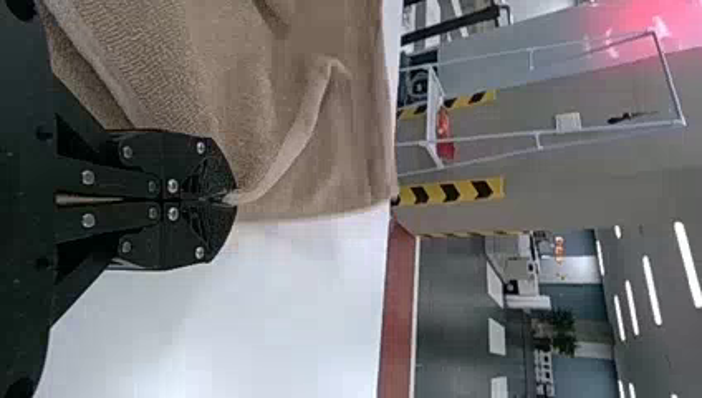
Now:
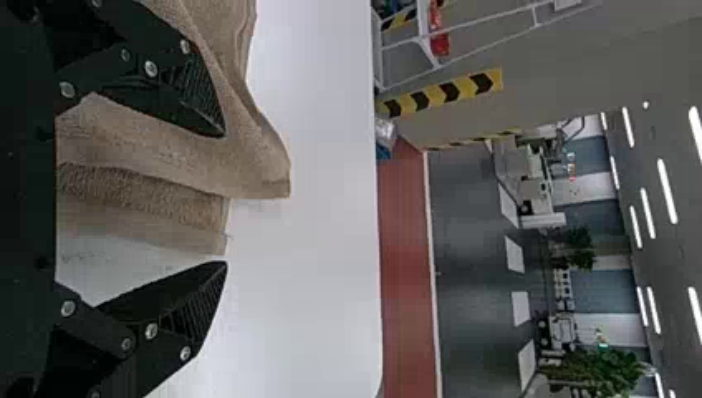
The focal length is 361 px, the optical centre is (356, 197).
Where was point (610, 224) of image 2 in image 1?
[593, 309]
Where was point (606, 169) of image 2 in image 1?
[592, 254]
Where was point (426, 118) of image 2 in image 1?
[424, 212]
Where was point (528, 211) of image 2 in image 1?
[514, 290]
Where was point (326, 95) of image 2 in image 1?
[333, 380]
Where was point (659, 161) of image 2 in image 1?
[645, 259]
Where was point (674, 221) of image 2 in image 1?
[658, 322]
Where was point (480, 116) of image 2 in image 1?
[478, 216]
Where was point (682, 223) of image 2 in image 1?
[666, 328]
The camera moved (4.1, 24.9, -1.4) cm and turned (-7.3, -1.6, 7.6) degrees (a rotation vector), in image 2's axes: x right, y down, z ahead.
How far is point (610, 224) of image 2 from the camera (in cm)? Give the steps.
Match in image 1: (593, 309)
Lens distortion: small
Corrected for the turn = (593, 309) rotated by (7.3, 1.6, -7.6) degrees = (611, 230)
Disparity in y = 230 - 224 = 6 px, too small to triangulate
Depth ≈ 1170.2 cm
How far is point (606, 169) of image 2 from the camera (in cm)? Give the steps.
Match in image 1: (592, 254)
Lens distortion: small
Corrected for the turn = (592, 254) rotated by (7.3, 1.6, -7.6) degrees = (608, 176)
Disparity in y = 176 - 169 = 7 px, too small to triangulate
Depth ≈ 1185.5 cm
